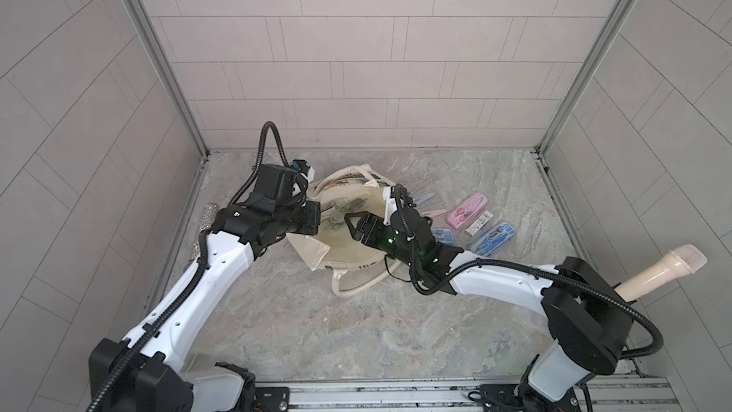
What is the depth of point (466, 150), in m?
1.212
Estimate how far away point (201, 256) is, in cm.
48.8
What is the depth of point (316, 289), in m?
0.900
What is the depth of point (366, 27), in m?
0.922
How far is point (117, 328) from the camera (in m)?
0.411
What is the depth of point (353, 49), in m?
0.973
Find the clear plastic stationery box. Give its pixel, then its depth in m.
(484, 218), 1.013 m
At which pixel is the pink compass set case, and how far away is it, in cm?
(458, 220), 102.3 cm
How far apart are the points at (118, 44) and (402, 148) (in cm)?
84.0
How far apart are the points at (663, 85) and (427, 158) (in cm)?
61.5
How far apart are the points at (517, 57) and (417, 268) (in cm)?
68.6
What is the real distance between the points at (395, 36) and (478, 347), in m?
0.795
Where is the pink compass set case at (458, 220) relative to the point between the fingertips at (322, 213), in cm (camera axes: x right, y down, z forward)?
36.6, 4.1, 23.2
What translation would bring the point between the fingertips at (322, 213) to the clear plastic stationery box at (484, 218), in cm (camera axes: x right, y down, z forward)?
43.6, 3.5, 22.2
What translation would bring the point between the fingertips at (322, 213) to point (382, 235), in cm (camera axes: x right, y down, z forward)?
13.0, 3.8, -6.0
